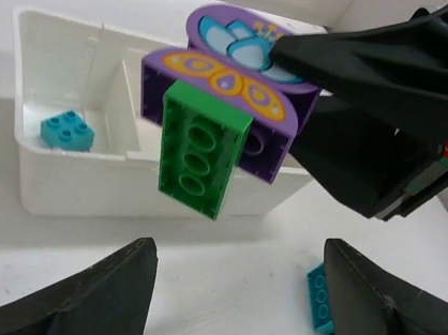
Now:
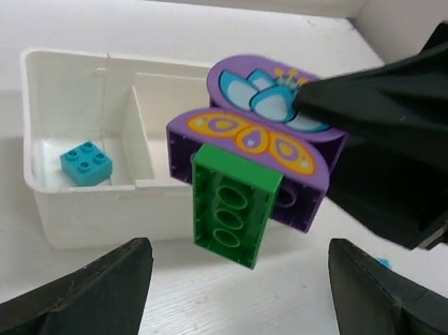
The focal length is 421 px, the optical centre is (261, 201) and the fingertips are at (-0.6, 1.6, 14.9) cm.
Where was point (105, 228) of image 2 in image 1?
[86, 198]
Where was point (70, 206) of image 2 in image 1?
[56, 170]
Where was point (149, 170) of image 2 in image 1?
[135, 145]
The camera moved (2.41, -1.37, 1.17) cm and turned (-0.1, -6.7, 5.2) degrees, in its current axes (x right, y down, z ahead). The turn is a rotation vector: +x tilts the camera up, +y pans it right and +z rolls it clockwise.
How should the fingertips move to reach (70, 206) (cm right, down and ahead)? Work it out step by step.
In image 1: (56, 170)
Lens distortion: small
Corrected for the turn = (56, 170) rotated by (0.1, 6.7, -5.2) degrees = (112, 186)
Shift in x = 112 - 70 = 42 px
Pixels from centre = 112 - 261 = -149 px
Depth = (focal length × move right - pixels from centre × move ahead) / shift = (421 × 2.41 - (-149) × 1.17) / 42 = (1014.61 - (-174.33)) / 42 = 1188.94 / 42 = 28.3 cm
Right of the camera ≈ -13.0 cm
Down from the camera ≈ 0.3 cm
Offset = (right, down, depth) - fingertips = (-13.0, 0.3, 28.3) - (-0.6, 1.6, 14.9) = (-12.4, -1.3, 13.4) cm
Would the fingertips close on that exact spot? no
